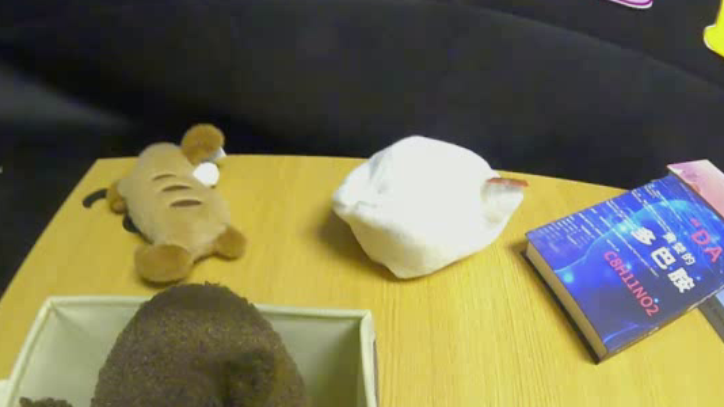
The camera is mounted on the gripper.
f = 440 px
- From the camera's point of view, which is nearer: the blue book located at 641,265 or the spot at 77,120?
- the blue book located at 641,265
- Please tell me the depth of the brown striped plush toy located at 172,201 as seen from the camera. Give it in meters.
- 0.446 m
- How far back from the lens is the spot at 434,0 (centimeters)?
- 52.7 cm
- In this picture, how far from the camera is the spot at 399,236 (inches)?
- 15.7 in
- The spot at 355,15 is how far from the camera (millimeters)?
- 540 mm
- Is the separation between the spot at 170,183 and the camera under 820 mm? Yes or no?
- yes
